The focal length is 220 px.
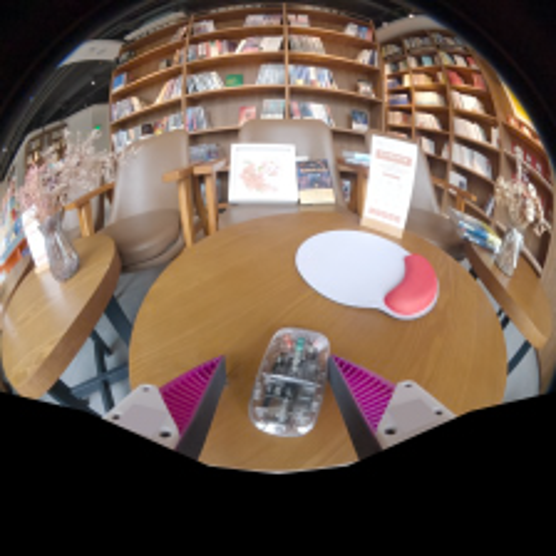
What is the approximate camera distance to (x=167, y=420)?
2.73 inches

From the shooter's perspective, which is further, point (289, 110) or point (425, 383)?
point (289, 110)

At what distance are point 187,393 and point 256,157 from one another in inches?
38.52

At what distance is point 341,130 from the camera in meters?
1.57

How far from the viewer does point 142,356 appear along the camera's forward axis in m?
0.20

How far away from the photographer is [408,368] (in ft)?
0.63

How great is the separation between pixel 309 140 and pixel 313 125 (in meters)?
0.10

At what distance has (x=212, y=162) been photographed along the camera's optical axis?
78.1 cm

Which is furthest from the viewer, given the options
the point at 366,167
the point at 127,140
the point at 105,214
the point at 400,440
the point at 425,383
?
the point at 127,140

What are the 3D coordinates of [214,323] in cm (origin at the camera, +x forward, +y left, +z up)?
(24.9, 7.6, -5.6)

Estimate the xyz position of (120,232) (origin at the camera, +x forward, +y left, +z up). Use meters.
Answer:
(0.748, 0.691, 0.198)

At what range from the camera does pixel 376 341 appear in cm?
22.7

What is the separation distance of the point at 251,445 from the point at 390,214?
0.50 metres

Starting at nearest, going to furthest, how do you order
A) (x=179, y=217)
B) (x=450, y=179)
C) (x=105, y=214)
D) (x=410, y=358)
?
(x=410, y=358) < (x=179, y=217) < (x=105, y=214) < (x=450, y=179)

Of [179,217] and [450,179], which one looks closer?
[179,217]

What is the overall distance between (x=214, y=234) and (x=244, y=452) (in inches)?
15.85

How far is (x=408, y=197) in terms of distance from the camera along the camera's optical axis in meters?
0.39

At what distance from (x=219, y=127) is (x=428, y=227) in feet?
5.63

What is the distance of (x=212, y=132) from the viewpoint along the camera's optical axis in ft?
5.52

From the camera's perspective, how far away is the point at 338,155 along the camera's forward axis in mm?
1913

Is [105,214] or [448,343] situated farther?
[105,214]

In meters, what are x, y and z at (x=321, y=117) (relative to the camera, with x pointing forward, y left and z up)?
(1.474, -0.373, 1.377)

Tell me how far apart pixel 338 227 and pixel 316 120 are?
2.647 feet
